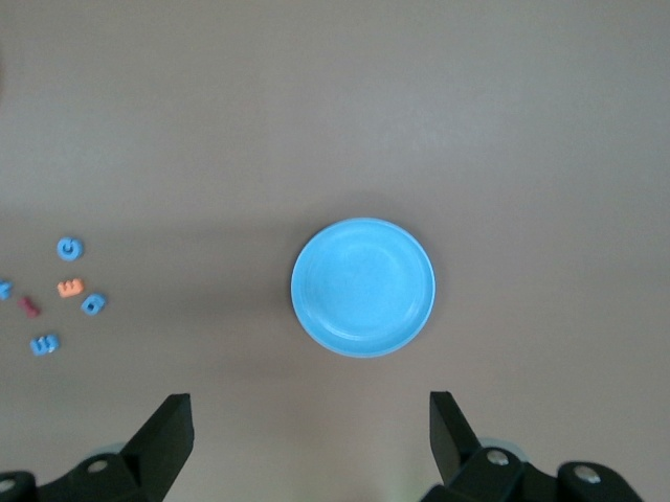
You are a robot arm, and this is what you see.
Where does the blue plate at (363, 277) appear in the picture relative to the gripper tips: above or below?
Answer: above
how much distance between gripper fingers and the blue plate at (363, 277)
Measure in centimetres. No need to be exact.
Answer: 41
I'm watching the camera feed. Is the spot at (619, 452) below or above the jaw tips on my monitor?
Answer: below
